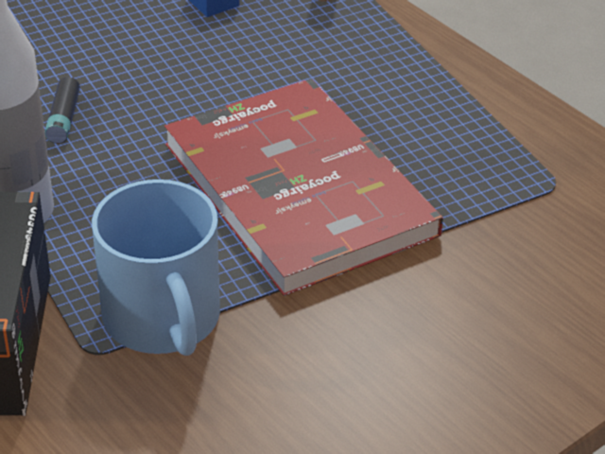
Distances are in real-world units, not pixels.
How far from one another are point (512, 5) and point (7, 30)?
2053 millimetres

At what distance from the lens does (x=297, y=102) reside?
1.207 meters

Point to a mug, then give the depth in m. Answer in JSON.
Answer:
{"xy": [164, 287], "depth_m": 0.985}

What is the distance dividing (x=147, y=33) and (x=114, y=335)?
36.8 cm

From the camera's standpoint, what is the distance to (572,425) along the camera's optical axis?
987mm

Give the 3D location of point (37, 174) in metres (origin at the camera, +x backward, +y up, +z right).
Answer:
(-1.092, 0.038, -0.192)

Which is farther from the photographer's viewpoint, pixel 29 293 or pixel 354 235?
pixel 354 235

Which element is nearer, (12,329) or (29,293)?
(12,329)

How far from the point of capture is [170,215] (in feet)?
3.437

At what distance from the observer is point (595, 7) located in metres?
2.952

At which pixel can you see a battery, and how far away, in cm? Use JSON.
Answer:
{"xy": [62, 110], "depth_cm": 119.7}

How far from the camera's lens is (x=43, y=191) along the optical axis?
1107mm

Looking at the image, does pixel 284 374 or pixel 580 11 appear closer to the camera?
pixel 284 374

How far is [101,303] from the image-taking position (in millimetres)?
1031

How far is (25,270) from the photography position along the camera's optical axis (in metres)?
0.977

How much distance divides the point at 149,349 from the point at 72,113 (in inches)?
10.39

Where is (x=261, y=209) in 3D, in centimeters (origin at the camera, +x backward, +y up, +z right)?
(-110.9, 1.3, -3.0)

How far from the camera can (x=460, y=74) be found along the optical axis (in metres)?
1.275

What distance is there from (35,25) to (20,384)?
17.82 inches
